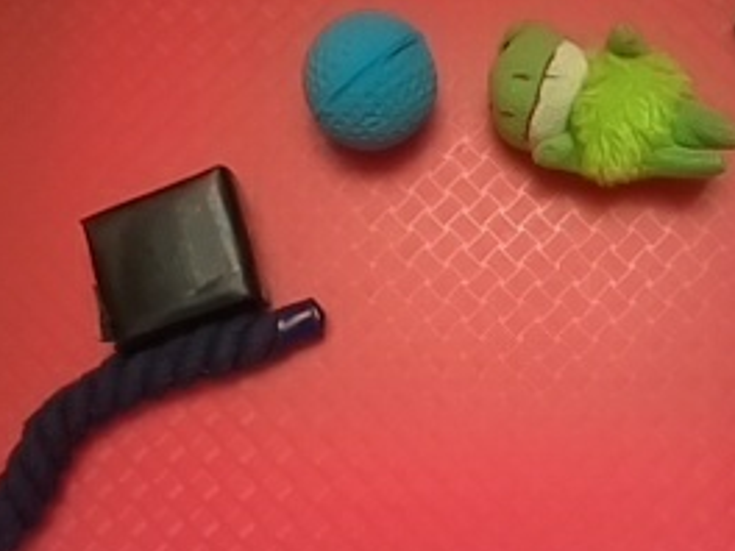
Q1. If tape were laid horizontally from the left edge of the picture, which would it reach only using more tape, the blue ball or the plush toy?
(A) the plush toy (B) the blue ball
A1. A

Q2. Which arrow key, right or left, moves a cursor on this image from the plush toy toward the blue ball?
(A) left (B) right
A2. A

